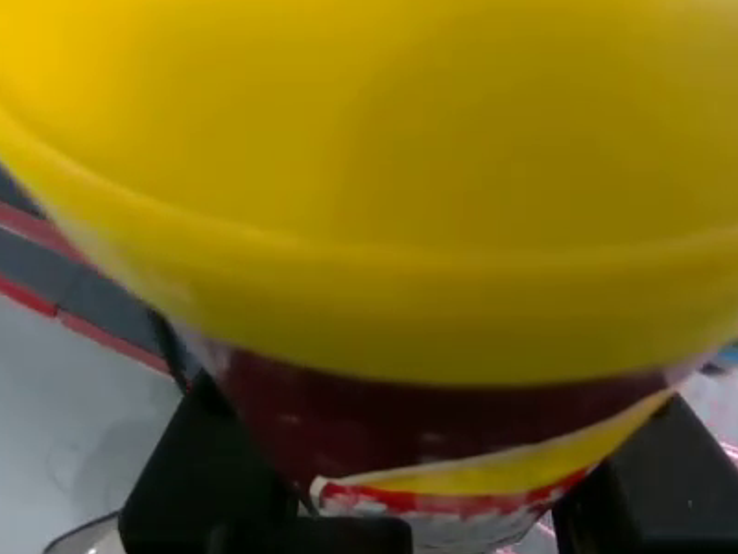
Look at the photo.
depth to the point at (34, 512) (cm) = 112.8
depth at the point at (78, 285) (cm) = 117.4
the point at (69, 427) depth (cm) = 117.7
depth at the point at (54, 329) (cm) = 124.6
